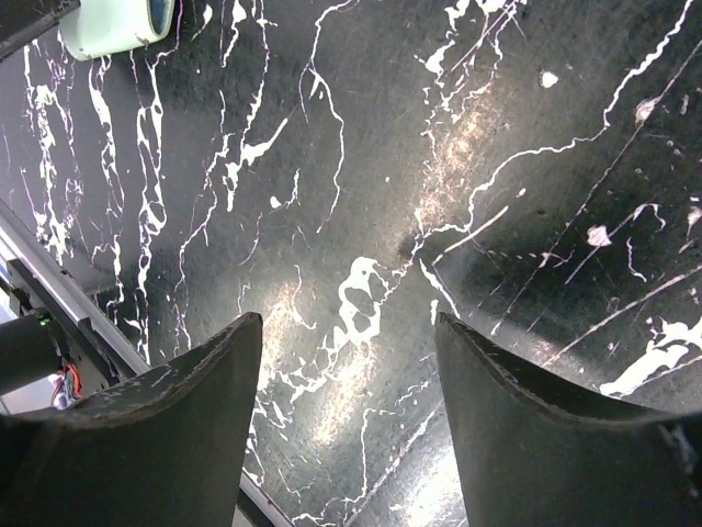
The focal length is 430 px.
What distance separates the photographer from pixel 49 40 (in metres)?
0.284

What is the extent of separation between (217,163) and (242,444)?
0.149 meters

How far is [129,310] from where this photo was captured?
0.329 meters

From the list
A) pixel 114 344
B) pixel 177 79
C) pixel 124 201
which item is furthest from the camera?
pixel 114 344

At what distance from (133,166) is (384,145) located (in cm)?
18.6

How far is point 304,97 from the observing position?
0.177 m

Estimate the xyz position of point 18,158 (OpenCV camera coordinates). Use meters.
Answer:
(-0.298, -0.097, 0.375)

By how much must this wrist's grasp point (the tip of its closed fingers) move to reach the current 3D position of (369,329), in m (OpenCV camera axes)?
(0.008, 0.008, 0.043)

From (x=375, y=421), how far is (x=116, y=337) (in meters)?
0.260

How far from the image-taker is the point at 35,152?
349 mm

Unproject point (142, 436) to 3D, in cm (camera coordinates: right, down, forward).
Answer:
(-3.2, 2.5, 6.4)

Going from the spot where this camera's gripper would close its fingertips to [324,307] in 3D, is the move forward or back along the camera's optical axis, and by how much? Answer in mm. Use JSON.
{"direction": "forward", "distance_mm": 56}

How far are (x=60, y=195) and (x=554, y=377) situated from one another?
0.389 metres

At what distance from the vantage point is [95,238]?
32.9cm

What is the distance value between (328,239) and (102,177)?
0.200 meters

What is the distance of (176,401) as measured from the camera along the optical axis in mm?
77

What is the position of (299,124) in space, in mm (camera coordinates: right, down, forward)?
(-24, -61, 182)

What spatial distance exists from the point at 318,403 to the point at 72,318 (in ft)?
0.987

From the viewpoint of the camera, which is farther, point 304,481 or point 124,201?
point 124,201

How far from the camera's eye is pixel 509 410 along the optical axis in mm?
80

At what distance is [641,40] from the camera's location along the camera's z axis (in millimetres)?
110

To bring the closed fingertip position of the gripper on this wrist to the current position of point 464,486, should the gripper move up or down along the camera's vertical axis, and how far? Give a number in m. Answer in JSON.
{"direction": "down", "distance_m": 0.038}

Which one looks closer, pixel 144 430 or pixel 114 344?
pixel 144 430

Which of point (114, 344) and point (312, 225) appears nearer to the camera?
point (312, 225)

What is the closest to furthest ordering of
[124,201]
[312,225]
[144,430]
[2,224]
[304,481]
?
[144,430] < [312,225] < [304,481] < [124,201] < [2,224]

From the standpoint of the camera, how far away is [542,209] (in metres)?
0.136

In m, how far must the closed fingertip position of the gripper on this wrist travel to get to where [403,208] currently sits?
0.049
